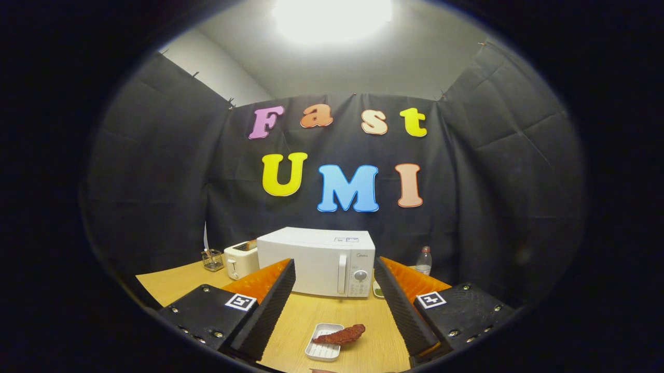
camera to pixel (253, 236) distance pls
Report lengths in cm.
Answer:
around 96.1 cm
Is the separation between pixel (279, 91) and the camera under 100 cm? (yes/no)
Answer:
no
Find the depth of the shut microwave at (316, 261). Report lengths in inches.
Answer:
around 19.1 in
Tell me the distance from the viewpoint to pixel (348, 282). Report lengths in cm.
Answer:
around 47.5 cm
